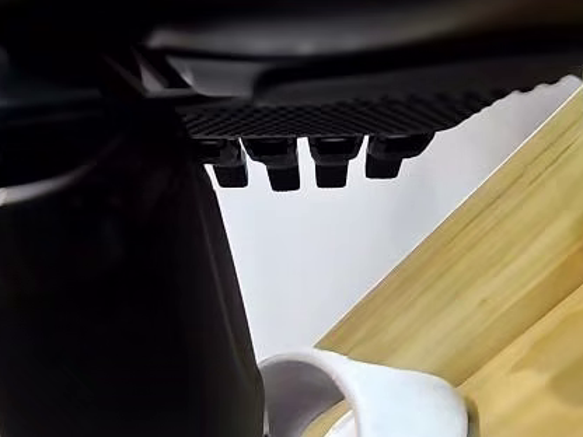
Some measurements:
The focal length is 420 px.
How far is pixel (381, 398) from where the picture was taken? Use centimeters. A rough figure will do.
14 centimetres

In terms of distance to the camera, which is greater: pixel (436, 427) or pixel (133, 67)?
pixel (436, 427)

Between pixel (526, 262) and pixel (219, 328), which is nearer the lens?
pixel (219, 328)

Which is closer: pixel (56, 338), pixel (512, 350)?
pixel (56, 338)

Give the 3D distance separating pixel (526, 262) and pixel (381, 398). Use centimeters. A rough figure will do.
10 centimetres

